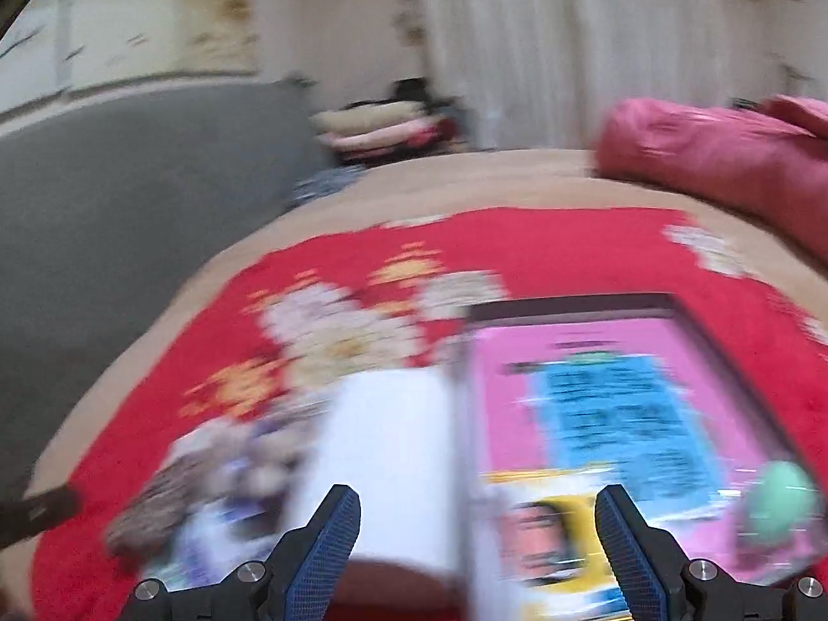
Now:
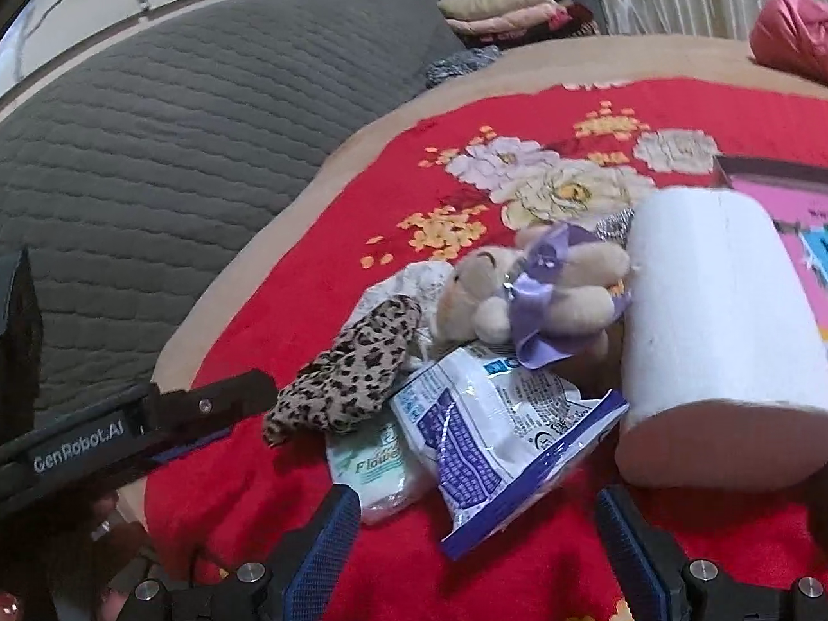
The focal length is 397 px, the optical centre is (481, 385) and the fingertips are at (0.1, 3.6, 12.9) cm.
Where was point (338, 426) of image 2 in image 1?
[146, 548]
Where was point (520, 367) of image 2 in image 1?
[244, 516]
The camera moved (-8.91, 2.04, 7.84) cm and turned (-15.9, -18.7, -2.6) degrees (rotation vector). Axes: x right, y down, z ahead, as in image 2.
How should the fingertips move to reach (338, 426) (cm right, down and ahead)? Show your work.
Same point in image 1: (146, 548)
Lens distortion: too large to triangulate
Depth ≈ 18.5 cm
Right of the camera ≈ -7.0 cm
Down from the camera ≈ 2.0 cm
Offset = (right, down, depth) - fingertips = (-7.0, 2.0, 18.5) - (0.1, 3.6, 12.9) = (-7.1, -1.6, 5.6) cm
Between the fingers? no
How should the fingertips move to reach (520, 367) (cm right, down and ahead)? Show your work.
Same point in image 1: (244, 516)
Lens distortion: too large to triangulate
Depth ≈ 16.1 cm
Right of the camera = (x - centre x) · depth / focal length = (520 - 481) · 16.1 / 397 = 1.6 cm
Down from the camera = (y - centre y) · depth / focal length = (367 - 385) · 16.1 / 397 = -0.7 cm
Offset = (right, down, depth) - fingertips = (1.6, -0.7, 16.1) - (0.1, 3.6, 12.9) = (1.5, -4.3, 3.2) cm
Between the fingers? no
